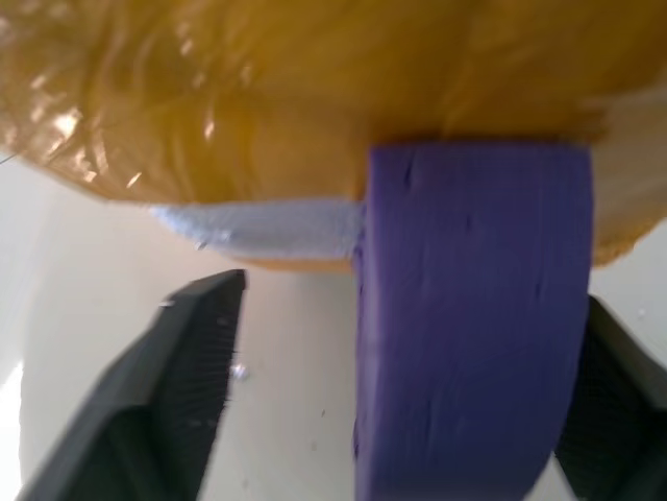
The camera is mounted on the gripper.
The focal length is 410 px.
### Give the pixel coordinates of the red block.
I'd need a view that shows the red block, and this one doesn't.

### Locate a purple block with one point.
469,314

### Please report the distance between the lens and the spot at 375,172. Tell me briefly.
Along the camera's viewing axis, the spot at 375,172 is 54 millimeters out.

